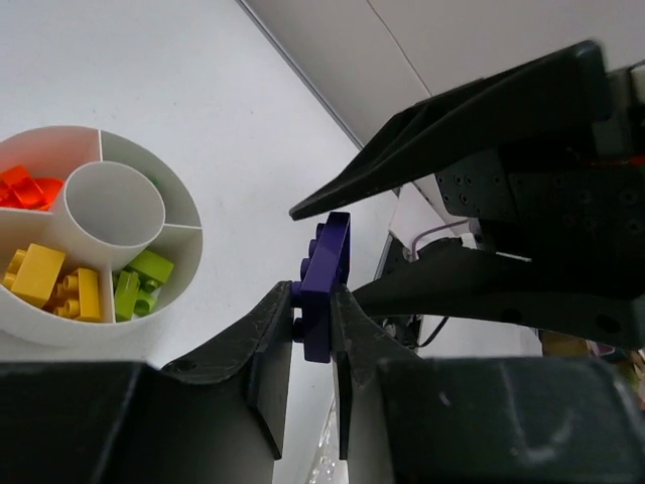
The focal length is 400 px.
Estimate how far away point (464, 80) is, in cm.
70.1
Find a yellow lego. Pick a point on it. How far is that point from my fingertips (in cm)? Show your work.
Where the fingertips would meet: pixel (309, 290), depth ≈ 14.9 cm
Yellow lego: pixel (32, 272), depth ≈ 22.9 cm
Ahead = object depth - fingertip depth = 22.9 - 14.9 = 8.0 cm
Right of the fingertips ≈ -16.6 cm
Down from the fingertips ≈ -0.2 cm
Straight-line distance = √(ahead² + right² + down²) = √(8.0² + (-16.6)² + (-0.2)²) = 18.4 cm
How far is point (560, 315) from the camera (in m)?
0.138
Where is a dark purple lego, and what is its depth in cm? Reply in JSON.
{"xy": [326, 267], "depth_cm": 14.0}
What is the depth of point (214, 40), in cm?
57.2
